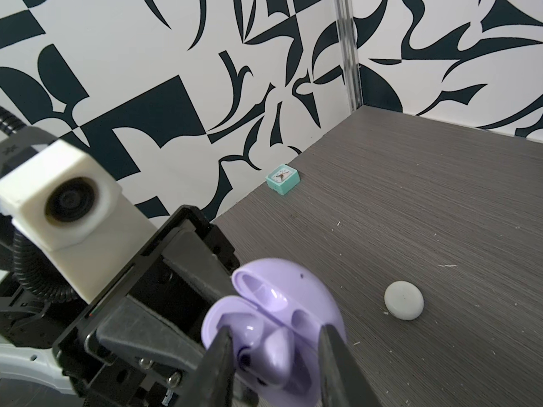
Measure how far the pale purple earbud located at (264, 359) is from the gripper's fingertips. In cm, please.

0.7 cm

